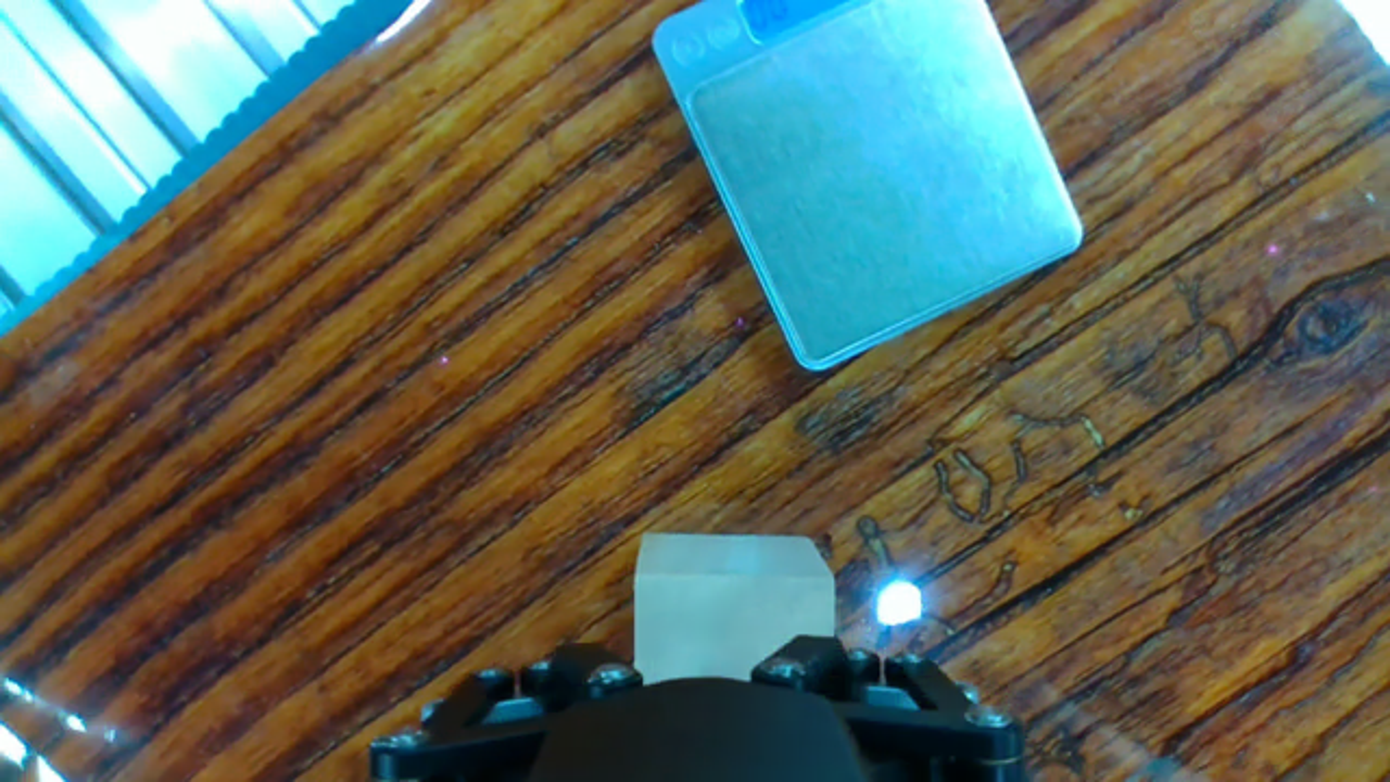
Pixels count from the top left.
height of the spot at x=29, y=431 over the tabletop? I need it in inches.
0.0 in

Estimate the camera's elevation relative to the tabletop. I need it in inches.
13.5 in

